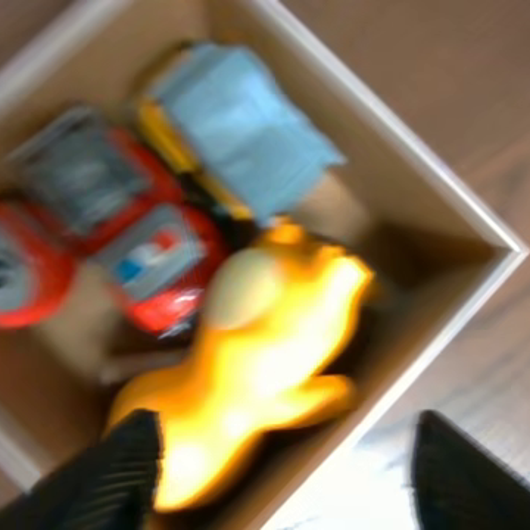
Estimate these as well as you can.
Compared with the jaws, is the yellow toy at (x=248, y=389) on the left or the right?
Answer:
left
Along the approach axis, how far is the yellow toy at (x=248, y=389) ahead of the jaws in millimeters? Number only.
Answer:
81
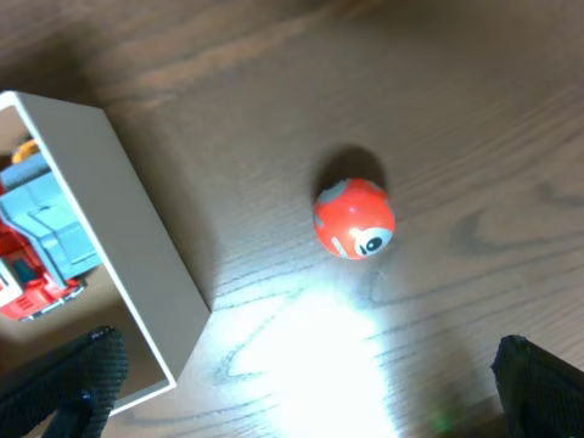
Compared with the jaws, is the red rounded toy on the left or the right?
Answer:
right
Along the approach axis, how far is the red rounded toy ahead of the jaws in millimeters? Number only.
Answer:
170
